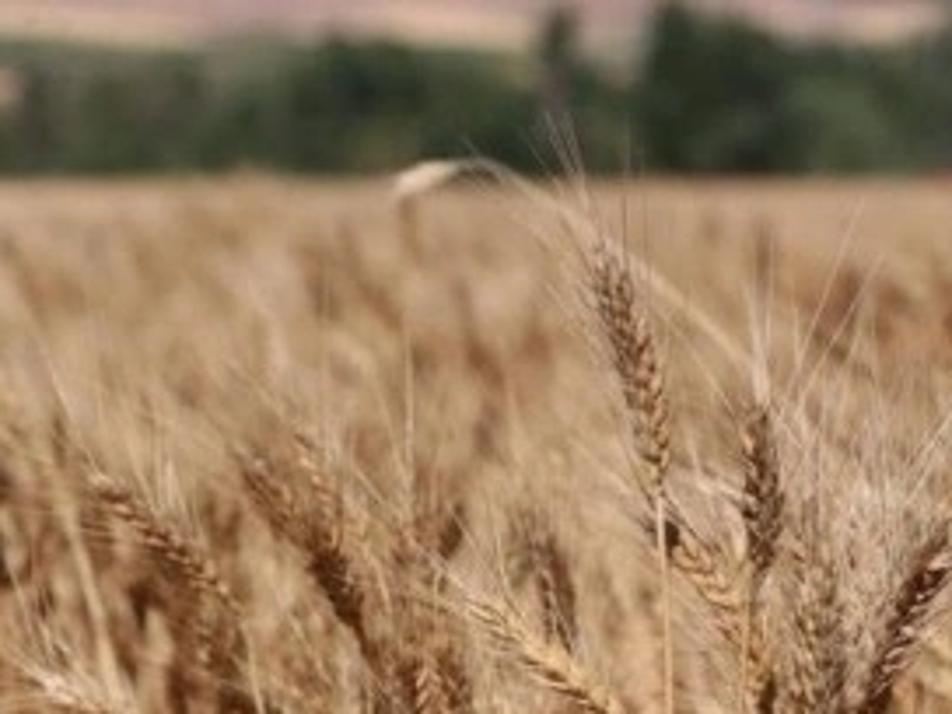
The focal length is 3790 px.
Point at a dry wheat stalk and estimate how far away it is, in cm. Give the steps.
Location: (635, 365)
Endpoints: (603, 243), (663, 505)
Apparent size = sqrt((663 - 603)^2 + (505 - 243)^2) = 269 px
Actual size ≈ 8.5 cm
Distance = focal length * actual size / apparent size = 3790 * 8.5 / 269 = 119.8 cm
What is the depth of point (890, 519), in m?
1.19
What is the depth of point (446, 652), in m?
1.21
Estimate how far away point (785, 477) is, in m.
1.19
